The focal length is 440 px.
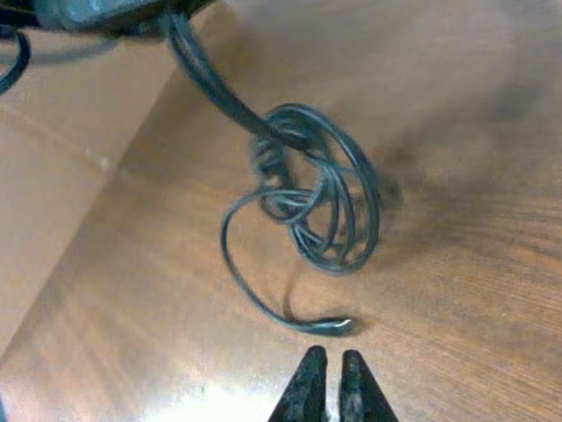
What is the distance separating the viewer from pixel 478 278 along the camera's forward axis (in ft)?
0.853

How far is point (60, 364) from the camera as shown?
626mm

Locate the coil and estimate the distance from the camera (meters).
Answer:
[320,203], 0.387 meters

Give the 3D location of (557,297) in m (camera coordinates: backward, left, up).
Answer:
(-0.222, -0.150, -0.047)

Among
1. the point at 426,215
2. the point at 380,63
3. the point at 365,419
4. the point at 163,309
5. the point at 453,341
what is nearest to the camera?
the point at 365,419

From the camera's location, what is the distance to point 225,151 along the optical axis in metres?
0.584

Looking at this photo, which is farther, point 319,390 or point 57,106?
point 57,106

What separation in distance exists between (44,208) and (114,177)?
0.401 feet

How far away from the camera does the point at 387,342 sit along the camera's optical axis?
0.285 metres

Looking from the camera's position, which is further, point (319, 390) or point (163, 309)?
point (163, 309)

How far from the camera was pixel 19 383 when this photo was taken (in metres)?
0.693

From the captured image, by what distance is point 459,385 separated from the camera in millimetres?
239

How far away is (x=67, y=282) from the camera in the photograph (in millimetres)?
752

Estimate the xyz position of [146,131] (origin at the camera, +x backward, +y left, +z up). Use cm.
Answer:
(-84.3, 24.2, 14.5)

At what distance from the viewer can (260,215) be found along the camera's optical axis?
1.505 feet

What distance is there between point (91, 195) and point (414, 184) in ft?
2.198

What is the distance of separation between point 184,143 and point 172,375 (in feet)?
1.208

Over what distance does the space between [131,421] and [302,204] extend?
27.2cm
